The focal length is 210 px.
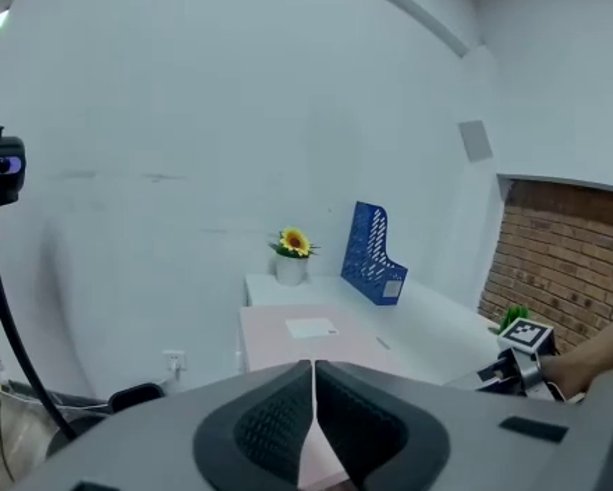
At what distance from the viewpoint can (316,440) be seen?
161mm

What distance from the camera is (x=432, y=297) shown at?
767mm

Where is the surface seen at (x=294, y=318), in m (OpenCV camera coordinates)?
(-0.023, 0.140, 0.388)

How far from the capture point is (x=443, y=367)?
1.164 ft

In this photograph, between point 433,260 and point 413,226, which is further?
point 433,260

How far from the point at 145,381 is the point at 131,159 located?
2.765 feet

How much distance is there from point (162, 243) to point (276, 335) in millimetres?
513

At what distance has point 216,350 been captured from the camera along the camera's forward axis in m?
0.73

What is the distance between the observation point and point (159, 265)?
0.60 m

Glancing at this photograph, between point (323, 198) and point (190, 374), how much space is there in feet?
2.89

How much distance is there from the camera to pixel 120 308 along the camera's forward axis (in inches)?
22.62

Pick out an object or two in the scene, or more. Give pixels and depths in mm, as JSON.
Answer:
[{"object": "folder", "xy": [303, 332], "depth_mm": 348}]

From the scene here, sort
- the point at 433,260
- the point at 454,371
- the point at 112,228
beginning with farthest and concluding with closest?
the point at 433,260
the point at 112,228
the point at 454,371

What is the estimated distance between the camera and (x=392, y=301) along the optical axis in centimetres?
63.2

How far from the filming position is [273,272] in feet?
2.44

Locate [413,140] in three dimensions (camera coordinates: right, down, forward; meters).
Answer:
(0.471, -0.475, 0.837)

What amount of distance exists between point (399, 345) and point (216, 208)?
0.64 metres

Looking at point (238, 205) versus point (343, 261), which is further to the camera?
point (343, 261)
